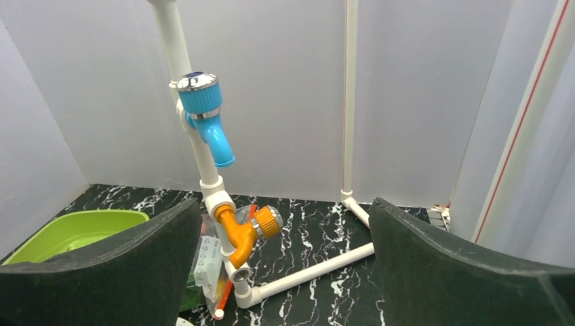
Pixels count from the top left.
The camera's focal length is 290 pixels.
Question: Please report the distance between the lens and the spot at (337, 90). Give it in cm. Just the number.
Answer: 71.9

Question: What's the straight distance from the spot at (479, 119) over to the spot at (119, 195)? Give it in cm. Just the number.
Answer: 105.9

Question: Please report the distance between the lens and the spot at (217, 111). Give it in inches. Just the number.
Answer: 10.8

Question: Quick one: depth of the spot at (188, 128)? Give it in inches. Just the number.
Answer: 13.5

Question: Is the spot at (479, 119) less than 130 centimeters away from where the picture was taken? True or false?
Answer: true

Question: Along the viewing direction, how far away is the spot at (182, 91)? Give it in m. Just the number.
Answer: 0.259

